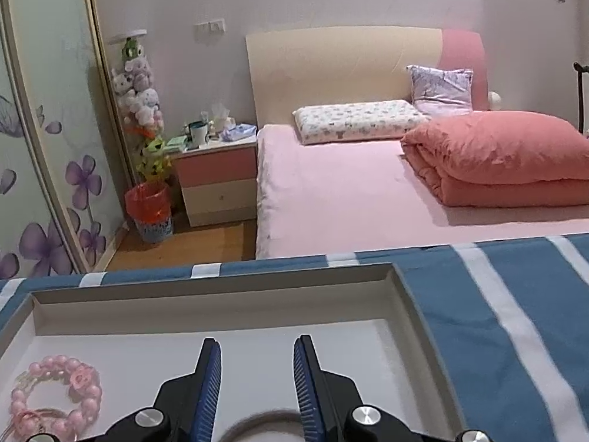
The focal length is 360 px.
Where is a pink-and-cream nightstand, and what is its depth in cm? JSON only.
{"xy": [217, 173], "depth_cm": 190.0}
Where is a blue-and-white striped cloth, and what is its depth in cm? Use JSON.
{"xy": [563, 338], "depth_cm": 20.4}
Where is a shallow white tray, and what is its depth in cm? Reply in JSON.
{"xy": [142, 335], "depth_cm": 28.1}
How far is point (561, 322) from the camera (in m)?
0.22
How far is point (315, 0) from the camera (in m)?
1.68
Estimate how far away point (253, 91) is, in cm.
192.6
